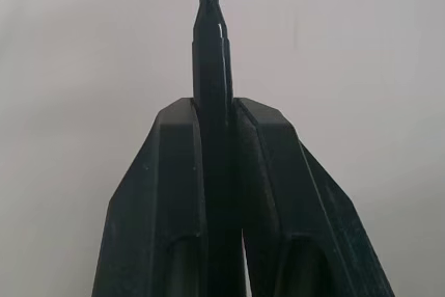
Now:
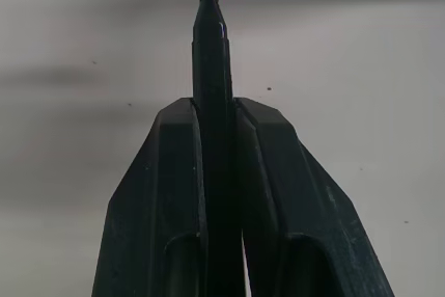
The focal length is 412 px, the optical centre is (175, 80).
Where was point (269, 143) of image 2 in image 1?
on the gripper
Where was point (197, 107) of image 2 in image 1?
on the gripper
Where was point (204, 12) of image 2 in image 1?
on the gripper
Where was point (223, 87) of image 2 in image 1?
on the gripper
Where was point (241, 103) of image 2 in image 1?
on the gripper
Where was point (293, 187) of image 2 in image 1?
on the gripper
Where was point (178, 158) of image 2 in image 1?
on the gripper
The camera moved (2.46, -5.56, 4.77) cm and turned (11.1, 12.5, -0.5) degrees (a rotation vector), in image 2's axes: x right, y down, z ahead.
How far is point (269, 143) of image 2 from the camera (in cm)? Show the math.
Same point in image 1: it moves with the camera, so can't triangulate
Depth ≈ 7.1 cm
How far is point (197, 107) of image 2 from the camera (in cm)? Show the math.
Same point in image 1: it moves with the camera, so can't triangulate
Depth ≈ 9.1 cm
